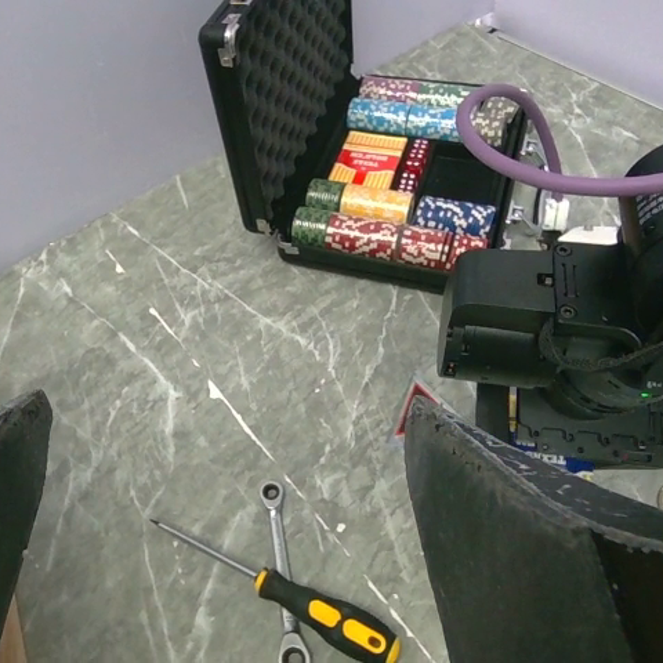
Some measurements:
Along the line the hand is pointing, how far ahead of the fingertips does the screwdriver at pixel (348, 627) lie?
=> Around 1.6 centimetres to go.
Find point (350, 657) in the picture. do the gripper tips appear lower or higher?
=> The gripper tips are higher in the picture.
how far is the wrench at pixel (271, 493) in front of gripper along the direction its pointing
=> Around 12.1 centimetres forward.
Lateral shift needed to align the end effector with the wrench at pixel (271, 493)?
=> Maybe 2.1 centimetres right.
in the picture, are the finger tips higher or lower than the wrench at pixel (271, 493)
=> The finger tips are higher in the picture.
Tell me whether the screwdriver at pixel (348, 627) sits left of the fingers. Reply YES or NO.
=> NO.
